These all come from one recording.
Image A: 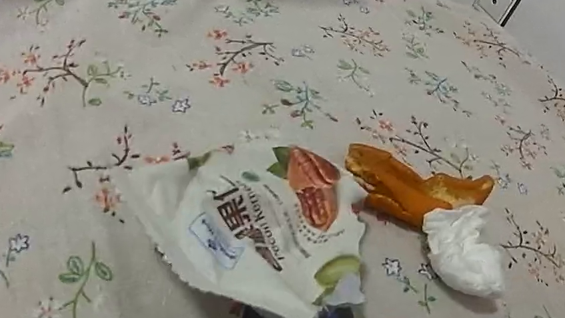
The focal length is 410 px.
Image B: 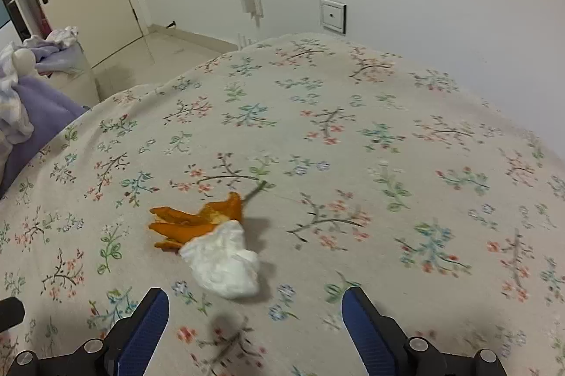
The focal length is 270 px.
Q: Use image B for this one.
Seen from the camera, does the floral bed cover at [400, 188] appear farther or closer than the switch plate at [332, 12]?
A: closer
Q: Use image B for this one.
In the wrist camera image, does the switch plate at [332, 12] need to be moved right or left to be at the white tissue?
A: left
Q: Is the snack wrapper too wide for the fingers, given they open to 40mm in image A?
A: yes
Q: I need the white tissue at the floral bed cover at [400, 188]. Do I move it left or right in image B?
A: right
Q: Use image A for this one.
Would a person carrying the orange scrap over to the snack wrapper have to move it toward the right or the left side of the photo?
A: left
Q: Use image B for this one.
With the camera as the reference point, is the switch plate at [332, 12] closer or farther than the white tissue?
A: farther
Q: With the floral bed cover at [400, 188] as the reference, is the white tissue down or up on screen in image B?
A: down
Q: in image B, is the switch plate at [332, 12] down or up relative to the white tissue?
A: up
